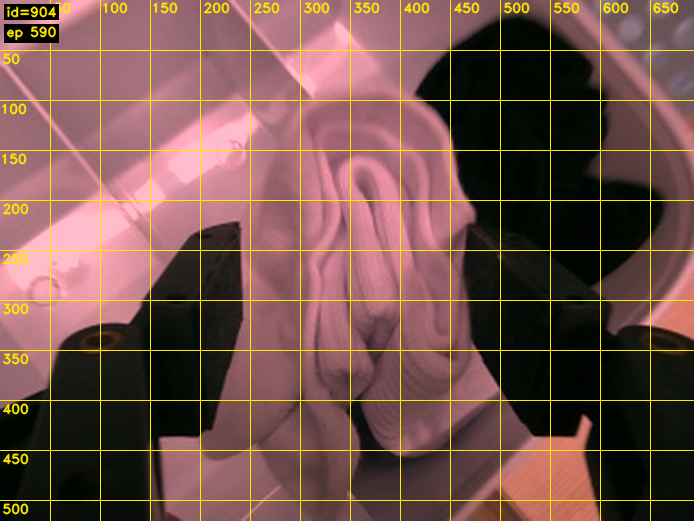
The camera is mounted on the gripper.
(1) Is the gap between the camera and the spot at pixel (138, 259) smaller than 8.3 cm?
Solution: no
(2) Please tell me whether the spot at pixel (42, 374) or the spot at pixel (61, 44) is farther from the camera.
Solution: the spot at pixel (42, 374)
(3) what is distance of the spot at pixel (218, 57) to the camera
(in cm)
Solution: 17.5 cm
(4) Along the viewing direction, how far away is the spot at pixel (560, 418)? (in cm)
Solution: 7.4 cm
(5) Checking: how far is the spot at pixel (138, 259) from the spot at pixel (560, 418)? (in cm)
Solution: 14.8 cm
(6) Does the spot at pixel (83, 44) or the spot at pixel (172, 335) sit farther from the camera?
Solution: the spot at pixel (83, 44)
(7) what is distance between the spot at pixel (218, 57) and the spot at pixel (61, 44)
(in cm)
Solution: 5.8 cm
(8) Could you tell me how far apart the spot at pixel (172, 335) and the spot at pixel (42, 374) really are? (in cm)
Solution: 12.5 cm
